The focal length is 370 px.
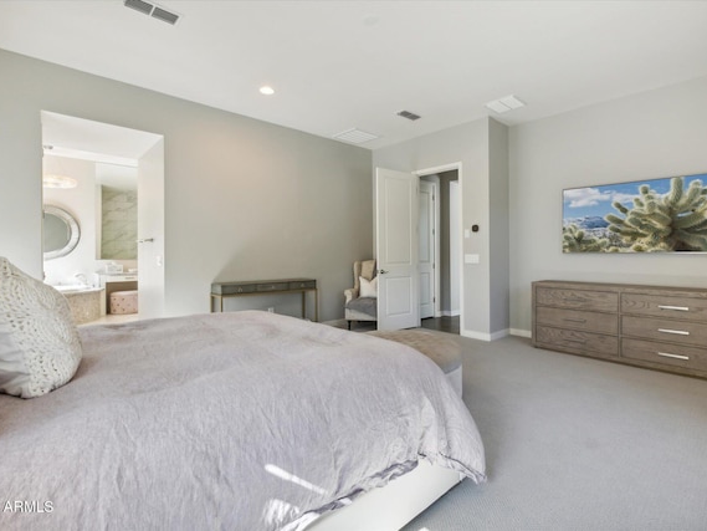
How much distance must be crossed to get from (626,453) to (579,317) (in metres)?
2.09

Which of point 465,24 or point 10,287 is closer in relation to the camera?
point 10,287

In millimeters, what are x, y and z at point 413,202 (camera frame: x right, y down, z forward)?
(884, -931, 5391)

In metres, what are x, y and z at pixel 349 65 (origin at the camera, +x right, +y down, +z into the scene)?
(-0.03, -1.78, 3.28)

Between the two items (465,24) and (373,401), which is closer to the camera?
(373,401)

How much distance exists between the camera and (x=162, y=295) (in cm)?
402

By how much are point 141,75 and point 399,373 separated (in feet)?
12.3

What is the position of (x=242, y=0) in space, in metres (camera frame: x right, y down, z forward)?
(-0.73, -1.75, 2.45)

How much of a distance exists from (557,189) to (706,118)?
1409mm

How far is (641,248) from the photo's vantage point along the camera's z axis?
3.74 m

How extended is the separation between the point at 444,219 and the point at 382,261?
212 cm

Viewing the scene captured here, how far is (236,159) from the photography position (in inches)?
178

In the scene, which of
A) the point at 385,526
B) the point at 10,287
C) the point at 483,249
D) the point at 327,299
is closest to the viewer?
the point at 10,287

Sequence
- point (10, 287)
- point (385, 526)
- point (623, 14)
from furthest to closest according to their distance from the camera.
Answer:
1. point (623, 14)
2. point (385, 526)
3. point (10, 287)

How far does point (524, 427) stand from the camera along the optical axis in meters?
2.30

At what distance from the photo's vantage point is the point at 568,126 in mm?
4313

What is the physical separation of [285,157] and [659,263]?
4470 mm

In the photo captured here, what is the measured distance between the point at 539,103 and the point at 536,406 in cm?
328

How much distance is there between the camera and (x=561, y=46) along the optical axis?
9.67ft

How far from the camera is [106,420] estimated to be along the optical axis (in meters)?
0.92

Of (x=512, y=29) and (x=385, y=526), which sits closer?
(x=385, y=526)

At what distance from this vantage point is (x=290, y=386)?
1.20 metres

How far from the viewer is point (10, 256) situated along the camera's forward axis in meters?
3.15
